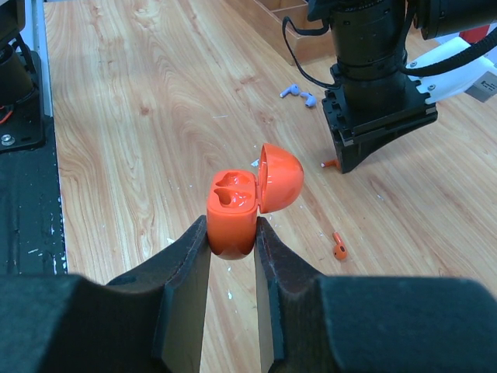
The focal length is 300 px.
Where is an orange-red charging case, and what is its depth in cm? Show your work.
Location: (237, 193)
Edge pixels: (208, 241), (286, 151)
Apparent size = √((286 − 208)² + (241 − 151)²) = 119 px
Actual size ≈ 4.9 cm
Depth = focal length × actual size ÷ apparent size = 300 × 4.9 ÷ 119 = 12.4 cm
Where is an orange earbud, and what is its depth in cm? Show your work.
Location: (340, 250)
Edge pixels: (335, 232), (342, 259)
Apparent size = √((342 − 335)² + (259 − 232)²) = 28 px
Actual size ≈ 3.1 cm
Depth = focal length × actual size ÷ apparent size = 300 × 3.1 ÷ 28 = 33.2 cm
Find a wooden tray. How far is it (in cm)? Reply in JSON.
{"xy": [265, 15], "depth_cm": 52.1}
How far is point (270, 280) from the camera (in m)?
0.076
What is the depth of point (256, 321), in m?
0.276
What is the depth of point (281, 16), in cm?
53.3
